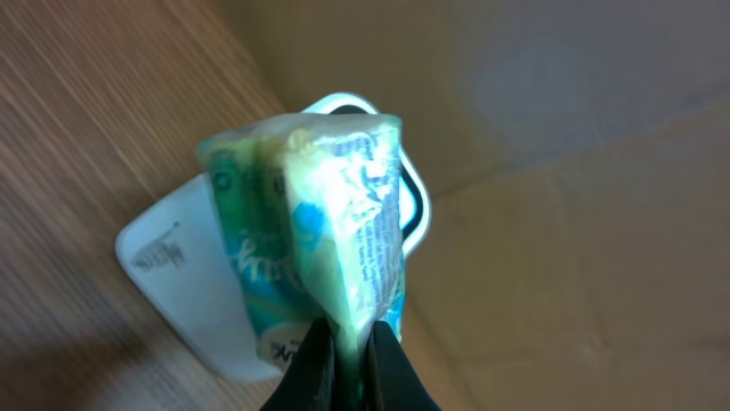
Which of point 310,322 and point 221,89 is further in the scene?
point 221,89

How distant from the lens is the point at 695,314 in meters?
0.219

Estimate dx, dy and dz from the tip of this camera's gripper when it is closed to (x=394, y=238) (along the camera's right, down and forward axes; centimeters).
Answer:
(0.9, -2.6, 0.3)

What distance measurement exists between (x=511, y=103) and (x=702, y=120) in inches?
3.46

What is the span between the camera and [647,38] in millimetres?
173

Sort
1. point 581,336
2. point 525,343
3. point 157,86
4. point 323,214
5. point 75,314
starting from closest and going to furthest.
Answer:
point 323,214, point 75,314, point 157,86, point 581,336, point 525,343

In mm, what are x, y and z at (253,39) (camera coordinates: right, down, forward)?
(-80, -122, 274)

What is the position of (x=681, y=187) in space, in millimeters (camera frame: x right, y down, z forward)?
(169, -9, 193)

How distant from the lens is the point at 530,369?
0.304 m

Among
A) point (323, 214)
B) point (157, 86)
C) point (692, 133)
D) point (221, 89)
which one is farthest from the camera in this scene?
point (221, 89)

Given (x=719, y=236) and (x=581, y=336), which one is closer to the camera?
(x=719, y=236)

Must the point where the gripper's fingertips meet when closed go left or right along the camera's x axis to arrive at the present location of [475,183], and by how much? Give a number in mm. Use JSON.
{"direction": "right", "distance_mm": 77}

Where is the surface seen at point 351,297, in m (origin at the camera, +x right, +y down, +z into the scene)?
(-0.002, 0.021, 0.084)

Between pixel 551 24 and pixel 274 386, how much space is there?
0.795 feet

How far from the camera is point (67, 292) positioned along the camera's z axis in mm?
152

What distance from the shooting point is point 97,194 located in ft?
0.560

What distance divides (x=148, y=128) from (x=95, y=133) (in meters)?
0.026

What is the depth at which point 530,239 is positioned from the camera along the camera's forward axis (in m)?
0.250

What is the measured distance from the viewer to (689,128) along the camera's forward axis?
0.592 feet

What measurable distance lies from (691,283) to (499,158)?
130 millimetres

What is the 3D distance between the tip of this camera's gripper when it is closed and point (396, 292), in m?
0.015

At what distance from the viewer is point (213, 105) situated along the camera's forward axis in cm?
23.2

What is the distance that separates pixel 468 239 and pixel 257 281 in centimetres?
20.8

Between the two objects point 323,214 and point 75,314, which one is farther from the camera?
point 75,314

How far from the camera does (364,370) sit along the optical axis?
84mm

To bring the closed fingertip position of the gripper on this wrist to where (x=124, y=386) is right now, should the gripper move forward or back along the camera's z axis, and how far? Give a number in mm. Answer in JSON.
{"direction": "forward", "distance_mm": 61}

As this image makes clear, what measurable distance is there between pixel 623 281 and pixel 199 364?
251 millimetres
